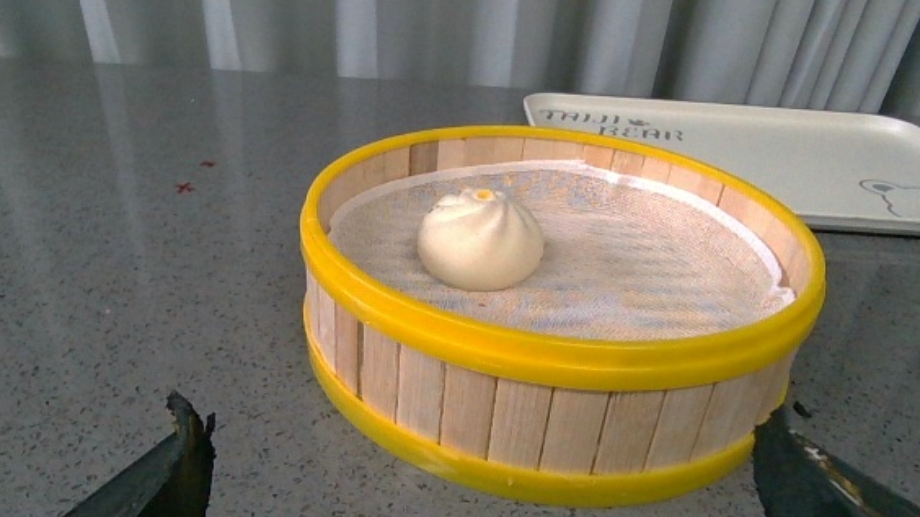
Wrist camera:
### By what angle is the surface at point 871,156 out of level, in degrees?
1

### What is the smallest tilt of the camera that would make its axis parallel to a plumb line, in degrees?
62

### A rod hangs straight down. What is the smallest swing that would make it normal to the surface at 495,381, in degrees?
83

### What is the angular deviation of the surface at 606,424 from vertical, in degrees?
1

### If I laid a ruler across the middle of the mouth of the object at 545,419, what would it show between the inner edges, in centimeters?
21.1

